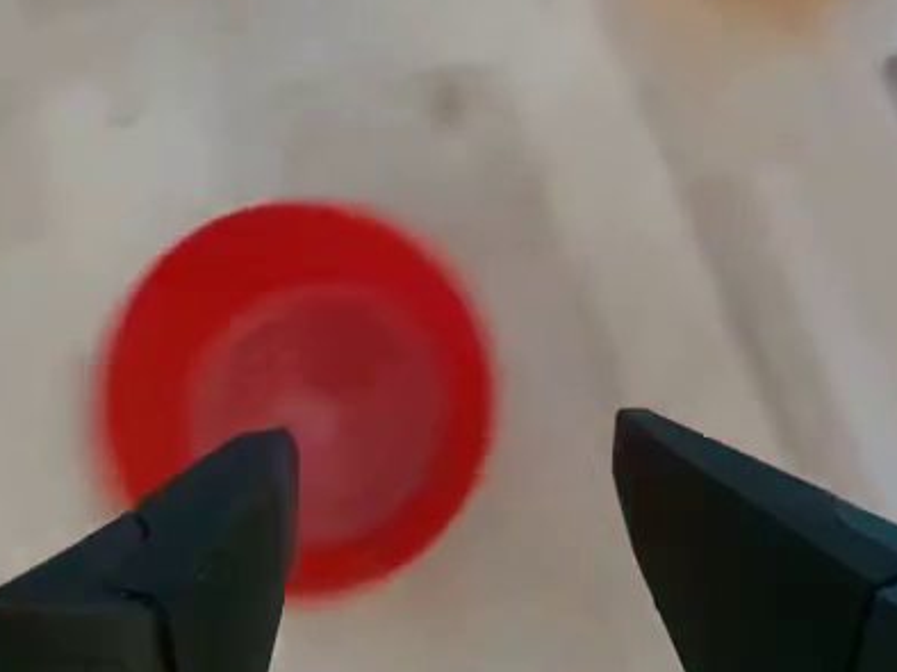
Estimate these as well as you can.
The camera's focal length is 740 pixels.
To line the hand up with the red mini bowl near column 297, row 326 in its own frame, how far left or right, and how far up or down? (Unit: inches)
left 1.6 in / down 1.6 in

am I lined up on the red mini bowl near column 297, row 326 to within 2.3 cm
no

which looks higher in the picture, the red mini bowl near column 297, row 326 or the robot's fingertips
the red mini bowl near column 297, row 326

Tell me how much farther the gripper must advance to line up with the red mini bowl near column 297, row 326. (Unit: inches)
5.8 in

